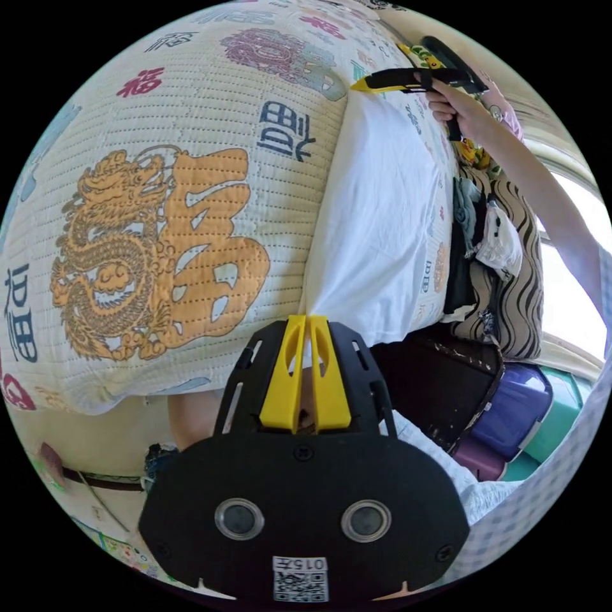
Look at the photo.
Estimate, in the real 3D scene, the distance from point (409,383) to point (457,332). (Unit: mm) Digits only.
398
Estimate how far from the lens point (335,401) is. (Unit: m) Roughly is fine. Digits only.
0.07
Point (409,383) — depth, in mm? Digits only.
733
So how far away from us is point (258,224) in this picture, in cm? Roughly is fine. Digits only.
13
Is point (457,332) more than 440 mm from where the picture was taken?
yes
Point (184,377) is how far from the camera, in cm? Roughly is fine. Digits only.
12
